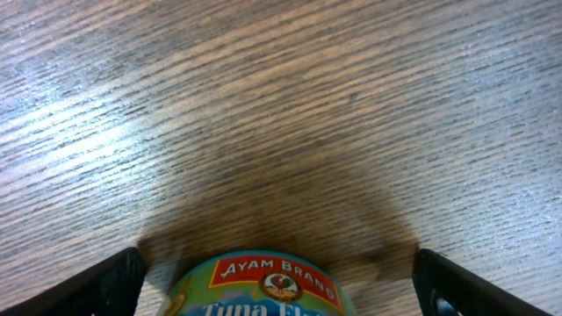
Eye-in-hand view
(1) how far is the can at pixel (248, 283) off the gripper centerline, left or right in inches?
Solution: 0.3 to the left
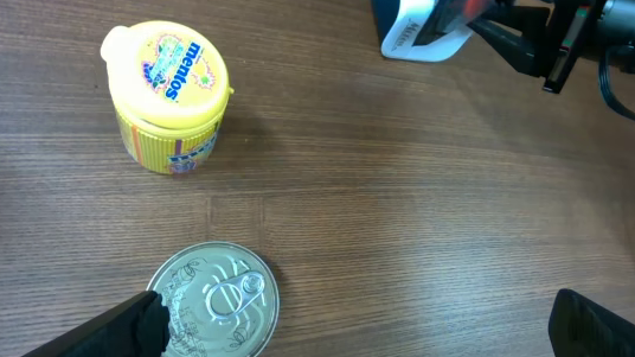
(2) how far is the yellow can at pixel (171, 90) off the gripper centerline, left or right in inches?
Solution: 3.4 to the left
